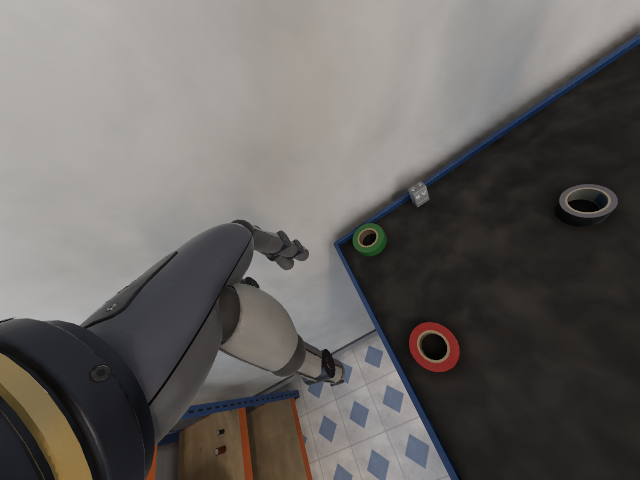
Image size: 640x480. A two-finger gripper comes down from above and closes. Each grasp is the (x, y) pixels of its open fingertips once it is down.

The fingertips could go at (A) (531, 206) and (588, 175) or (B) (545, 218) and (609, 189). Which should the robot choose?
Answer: B

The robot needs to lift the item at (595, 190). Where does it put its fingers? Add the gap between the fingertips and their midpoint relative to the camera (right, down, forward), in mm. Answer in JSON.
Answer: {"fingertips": [[547, 199], [621, 218]], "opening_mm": 72, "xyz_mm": [349, -42, 303]}

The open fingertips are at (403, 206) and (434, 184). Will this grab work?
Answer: Yes

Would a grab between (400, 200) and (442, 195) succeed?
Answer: No

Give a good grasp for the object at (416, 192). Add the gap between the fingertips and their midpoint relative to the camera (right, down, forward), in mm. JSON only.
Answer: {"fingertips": [[408, 203], [431, 190]], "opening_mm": 44, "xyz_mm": [183, -79, 418]}

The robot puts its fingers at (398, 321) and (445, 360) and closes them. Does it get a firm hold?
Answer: No

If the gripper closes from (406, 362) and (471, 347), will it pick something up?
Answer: Yes

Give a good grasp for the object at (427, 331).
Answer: [[425, 376], [443, 318]]

